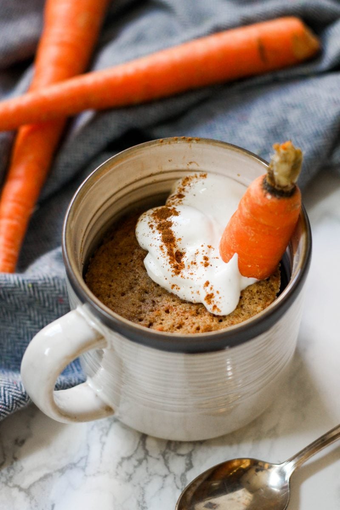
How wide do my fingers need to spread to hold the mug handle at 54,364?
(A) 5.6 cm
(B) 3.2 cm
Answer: (B) 3.2 cm
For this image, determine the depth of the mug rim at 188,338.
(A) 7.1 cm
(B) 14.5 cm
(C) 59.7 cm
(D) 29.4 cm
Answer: (D) 29.4 cm
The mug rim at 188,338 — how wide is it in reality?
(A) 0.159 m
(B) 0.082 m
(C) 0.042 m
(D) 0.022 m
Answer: (B) 0.082 m
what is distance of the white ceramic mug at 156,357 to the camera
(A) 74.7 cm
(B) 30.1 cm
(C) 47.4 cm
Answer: (B) 30.1 cm
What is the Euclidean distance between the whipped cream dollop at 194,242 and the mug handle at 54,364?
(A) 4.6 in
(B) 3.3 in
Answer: (B) 3.3 in
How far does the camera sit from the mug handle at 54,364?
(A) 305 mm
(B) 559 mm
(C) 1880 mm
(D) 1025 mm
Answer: (A) 305 mm
